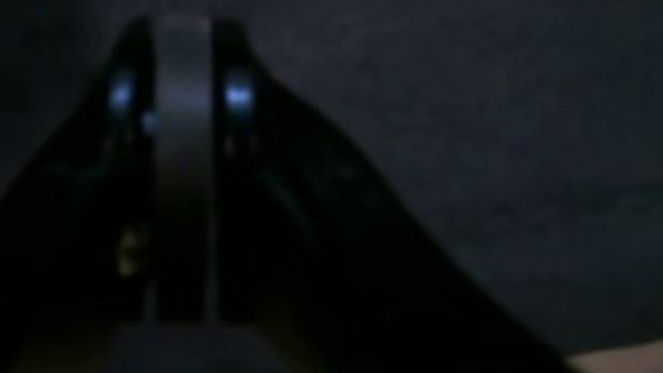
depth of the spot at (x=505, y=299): 22.3 centimetres
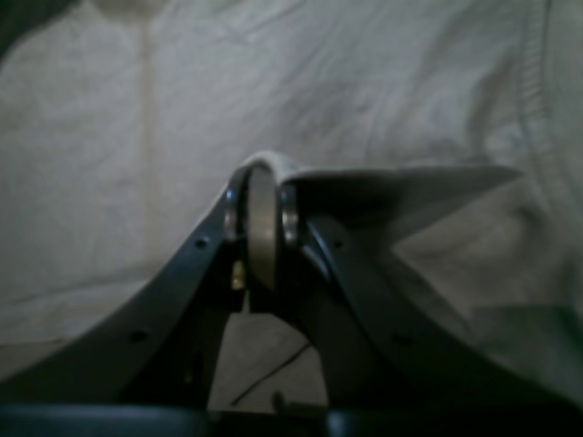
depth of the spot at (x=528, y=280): 14.6 centimetres
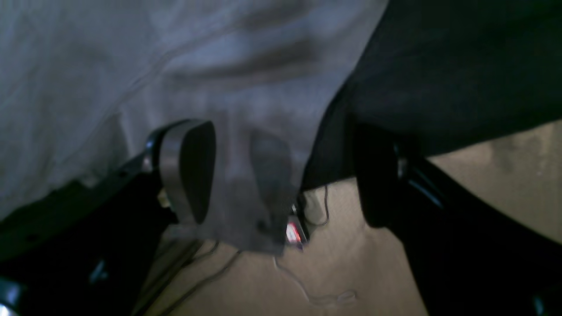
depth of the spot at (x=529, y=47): 10.6 centimetres
